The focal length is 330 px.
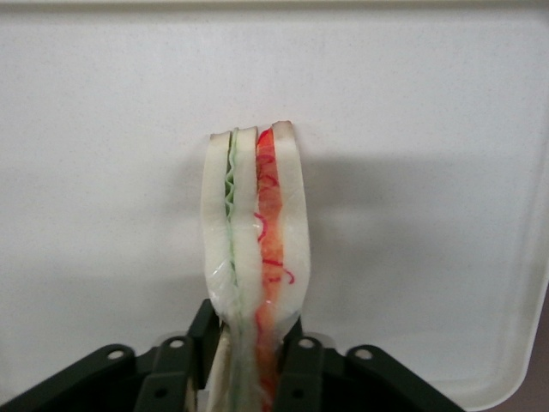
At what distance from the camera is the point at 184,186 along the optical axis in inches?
7.69

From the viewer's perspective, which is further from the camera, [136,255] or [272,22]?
[136,255]

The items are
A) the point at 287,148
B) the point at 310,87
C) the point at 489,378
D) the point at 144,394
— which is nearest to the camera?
the point at 144,394

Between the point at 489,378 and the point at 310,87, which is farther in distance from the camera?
the point at 489,378

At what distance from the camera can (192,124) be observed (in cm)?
18.5

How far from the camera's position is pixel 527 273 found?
0.220 metres

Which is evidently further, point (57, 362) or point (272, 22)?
point (57, 362)

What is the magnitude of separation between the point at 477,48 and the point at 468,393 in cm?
23.6

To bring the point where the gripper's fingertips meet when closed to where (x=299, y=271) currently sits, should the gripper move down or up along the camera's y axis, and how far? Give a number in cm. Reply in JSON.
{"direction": "up", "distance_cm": 2.7}

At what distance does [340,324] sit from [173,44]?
198 millimetres

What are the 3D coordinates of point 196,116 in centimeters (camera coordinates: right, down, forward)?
(-4.5, -5.2, 18.4)

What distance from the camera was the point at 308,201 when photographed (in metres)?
0.200

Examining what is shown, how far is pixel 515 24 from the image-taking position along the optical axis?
0.583ft

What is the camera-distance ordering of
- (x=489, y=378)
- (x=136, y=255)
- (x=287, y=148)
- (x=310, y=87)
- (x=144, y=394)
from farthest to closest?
(x=489, y=378)
(x=136, y=255)
(x=310, y=87)
(x=287, y=148)
(x=144, y=394)

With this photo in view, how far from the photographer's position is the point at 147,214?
0.199 meters

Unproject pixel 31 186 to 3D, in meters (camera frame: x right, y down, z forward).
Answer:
(-0.142, -0.014, 0.191)

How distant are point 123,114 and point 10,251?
0.112 meters

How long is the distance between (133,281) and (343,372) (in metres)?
0.154

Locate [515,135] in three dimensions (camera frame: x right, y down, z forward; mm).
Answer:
(140, -44, 194)

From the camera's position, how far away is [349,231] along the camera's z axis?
20.7 cm

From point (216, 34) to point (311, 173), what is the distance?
90mm

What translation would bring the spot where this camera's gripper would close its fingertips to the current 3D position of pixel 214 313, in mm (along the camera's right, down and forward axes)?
(-15, -7, -16)

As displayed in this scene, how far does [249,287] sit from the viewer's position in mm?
136

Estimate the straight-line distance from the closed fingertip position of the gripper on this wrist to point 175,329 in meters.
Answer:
0.085

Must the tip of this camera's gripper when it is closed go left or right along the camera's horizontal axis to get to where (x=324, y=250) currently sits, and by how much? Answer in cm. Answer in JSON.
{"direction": "right", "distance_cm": 4.2}

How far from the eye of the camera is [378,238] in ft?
0.685

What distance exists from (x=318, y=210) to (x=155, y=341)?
5.54 inches
